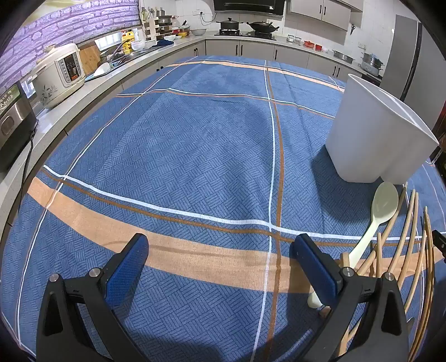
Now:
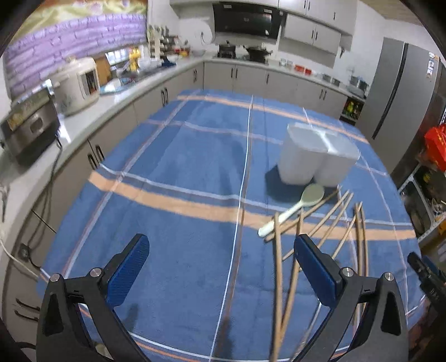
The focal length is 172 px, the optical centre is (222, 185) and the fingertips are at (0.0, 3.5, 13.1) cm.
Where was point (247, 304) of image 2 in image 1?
out of view
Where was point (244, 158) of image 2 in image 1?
[269, 134]
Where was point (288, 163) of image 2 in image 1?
[353, 140]
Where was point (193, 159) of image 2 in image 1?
[174, 140]
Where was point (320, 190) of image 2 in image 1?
[394, 193]
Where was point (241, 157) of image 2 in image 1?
[263, 131]
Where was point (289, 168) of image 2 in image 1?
[353, 152]
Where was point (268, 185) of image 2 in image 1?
[319, 187]
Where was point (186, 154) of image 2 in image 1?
[163, 133]
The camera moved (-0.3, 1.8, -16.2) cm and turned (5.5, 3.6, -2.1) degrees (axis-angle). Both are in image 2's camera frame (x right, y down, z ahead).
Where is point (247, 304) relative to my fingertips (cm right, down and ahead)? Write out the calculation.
Match in image 1: out of view, so can't triangulate
Depth ≈ 17.1 cm
Right of the camera ≈ 3.0 cm
Down from the camera ≈ 14.5 cm
Offset = (right, down, depth) − fingertips = (3.0, 14.5, 17.1) − (0.0, 3.5, 13.1) = (3.0, 11.0, 4.0) cm
Would the fingertips close on that exact spot? no
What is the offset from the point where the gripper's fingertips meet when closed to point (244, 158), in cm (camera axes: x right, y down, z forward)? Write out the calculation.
Match in image 1: (269, 134)
Lens distortion: too large to triangulate
Depth ≈ 34.6 cm
Right of the camera = (x − centre x) × depth / focal length = (244 − 222) × 34.6 / 172 = 4.4 cm
Down from the camera = (y − centre y) × depth / focal length = (158 − 185) × 34.6 / 172 = -5.4 cm
Offset = (right, down, depth) − fingertips = (4.4, -5.4, 34.6) − (0.0, 3.5, 13.1) = (4.4, -8.9, 21.5) cm
Would the fingertips close on that exact spot? no
